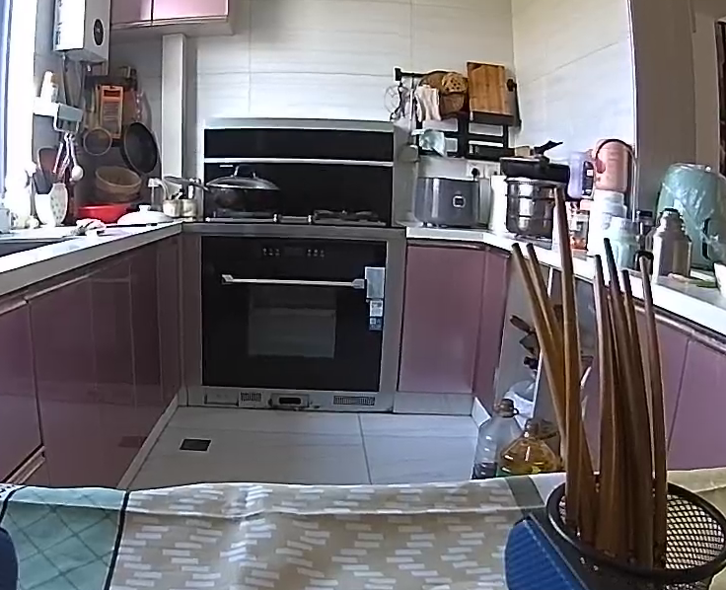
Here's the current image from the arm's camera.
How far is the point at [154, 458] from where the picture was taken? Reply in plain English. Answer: The depth is 2.02 m.
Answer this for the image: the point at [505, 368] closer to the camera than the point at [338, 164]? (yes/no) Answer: Yes.
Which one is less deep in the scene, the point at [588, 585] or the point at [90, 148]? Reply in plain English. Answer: the point at [588, 585]
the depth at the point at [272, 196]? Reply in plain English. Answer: It's roughly 2.74 m from the lens.
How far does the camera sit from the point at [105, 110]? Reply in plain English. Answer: Approximately 2.61 m.
